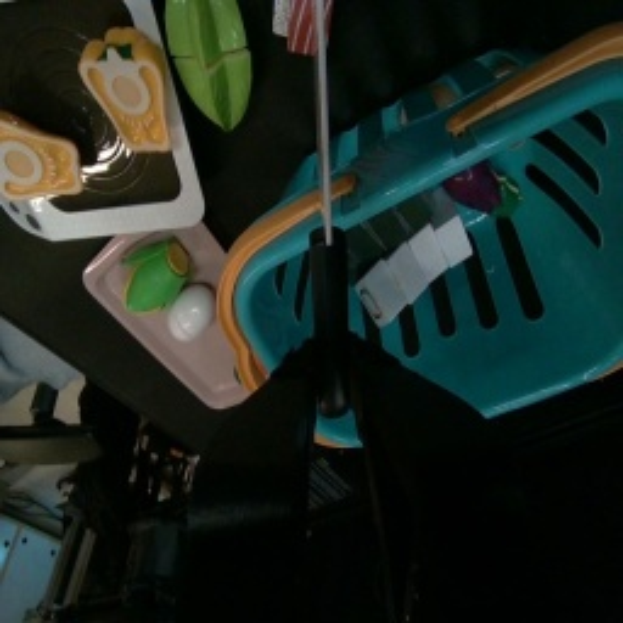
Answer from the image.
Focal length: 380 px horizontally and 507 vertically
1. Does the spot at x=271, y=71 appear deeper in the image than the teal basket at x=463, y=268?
No.
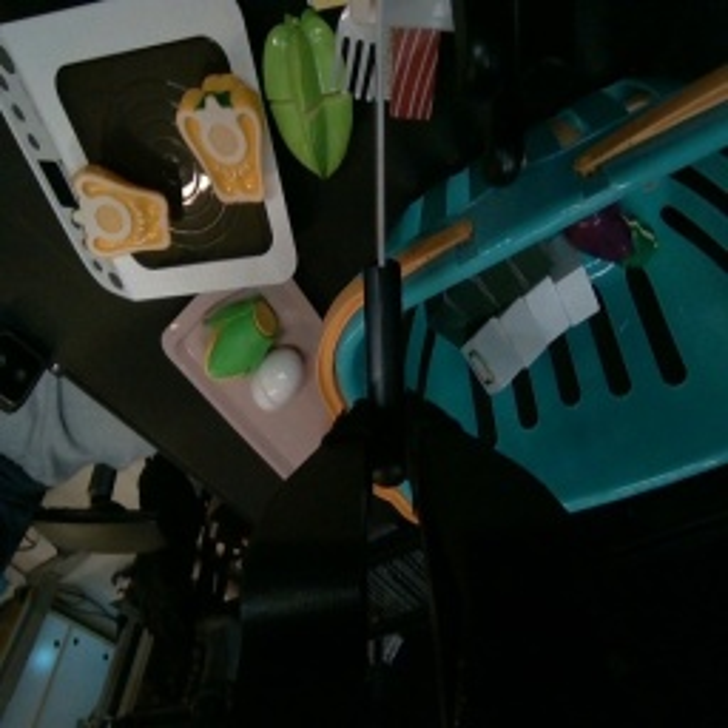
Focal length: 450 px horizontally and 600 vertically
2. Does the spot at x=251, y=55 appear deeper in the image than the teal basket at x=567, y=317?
No.
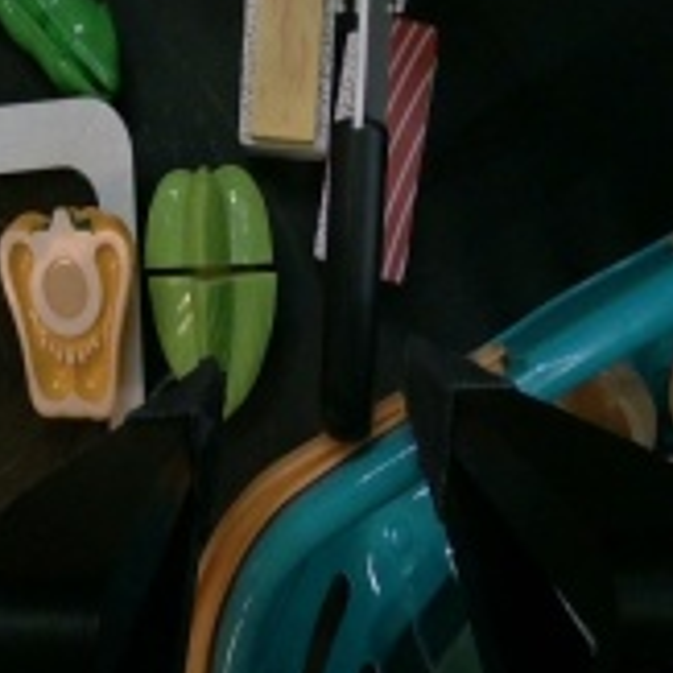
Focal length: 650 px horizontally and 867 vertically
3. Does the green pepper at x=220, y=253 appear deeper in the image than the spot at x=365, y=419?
Yes.
